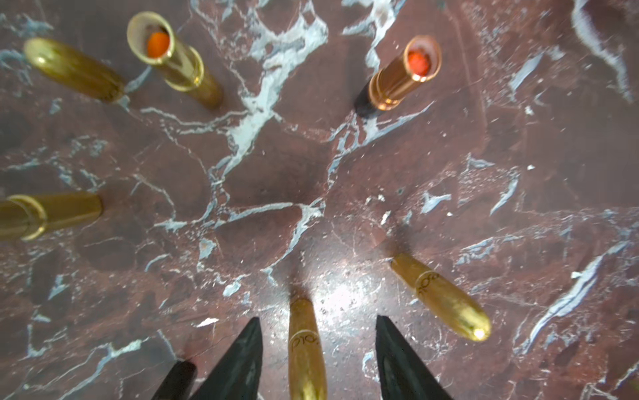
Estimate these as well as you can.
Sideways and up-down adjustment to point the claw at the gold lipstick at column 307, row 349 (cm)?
0.6 cm to the left, then 3.1 cm down
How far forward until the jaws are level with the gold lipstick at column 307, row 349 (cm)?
0.9 cm
